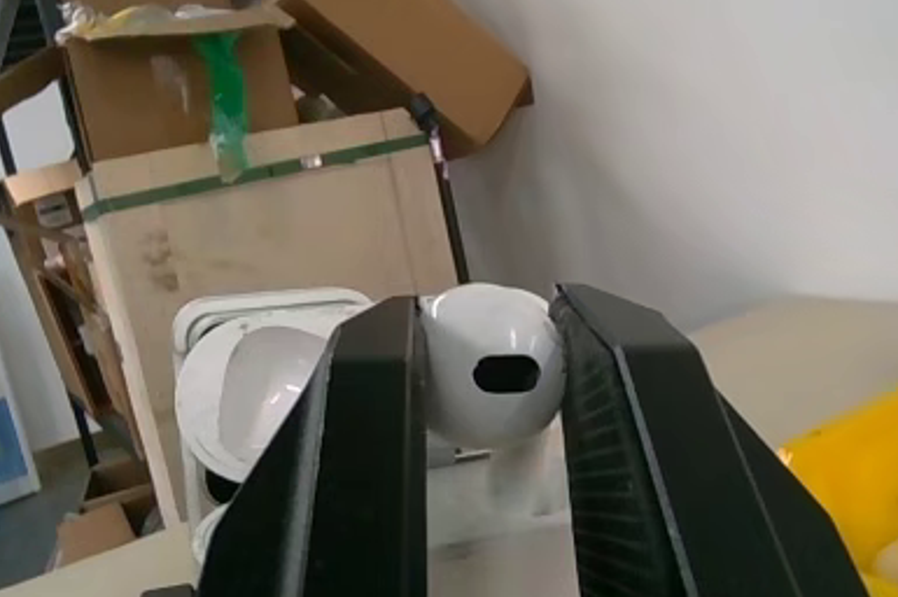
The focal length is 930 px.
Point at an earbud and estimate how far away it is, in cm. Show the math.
Pixel: (488, 371)
Endpoints: (488, 284), (499, 449)
Size in pixels = sqrt((499 - 488)^2 + (449 - 284)^2) = 165 px
True size ≈ 1.7 cm
Depth = focal length * true size / size in pixels = 930 * 1.7 / 165 = 9.6 cm
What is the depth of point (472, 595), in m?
0.108
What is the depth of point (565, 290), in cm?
9.7
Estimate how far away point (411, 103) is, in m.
1.076
